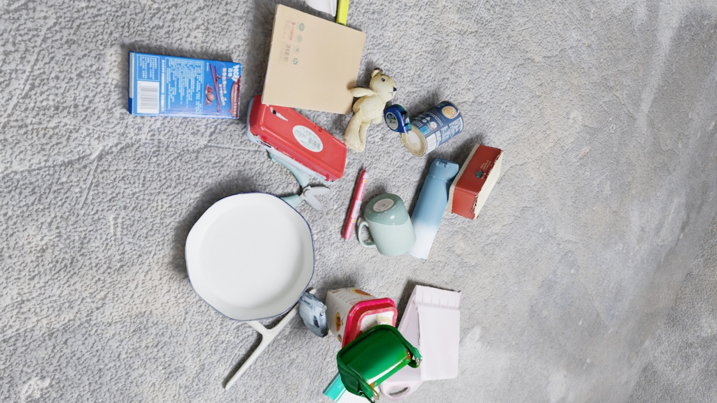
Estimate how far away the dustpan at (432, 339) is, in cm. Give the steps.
Edge pixels: (430, 286), (396, 399)
True span parallel to the image plane: about 28.4 cm
Apparent span = sqrt((430 - 396)^2 + (399 - 286)^2) = 118 px
Focal length: about 510 px
Depth = focal length * true span / apparent span = 510 * 28.4 / 118 = 122.7 cm
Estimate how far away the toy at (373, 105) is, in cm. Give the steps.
Edge pixels: (382, 70), (346, 146)
True span parallel to the image plane: about 15.1 cm
Apparent span = sqrt((382 - 346)^2 + (146 - 70)^2) = 84 px
Depth = focal length * true span / apparent span = 510 * 15.1 / 84 = 91.7 cm
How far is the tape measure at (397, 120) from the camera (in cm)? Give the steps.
Edge pixels: (397, 104), (397, 132)
True span parallel to the image plane: about 5.3 cm
Apparent span = 132 - 104 = 28 px
Depth = focal length * true span / apparent span = 510 * 5.3 / 28 = 96.5 cm
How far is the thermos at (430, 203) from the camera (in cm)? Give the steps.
Edge pixels: (446, 159), (411, 256)
True span parallel to the image plane: about 22.1 cm
Apparent span = sqrt((446 - 411)^2 + (256 - 159)^2) = 103 px
Depth = focal length * true span / apparent span = 510 * 22.1 / 103 = 109.4 cm
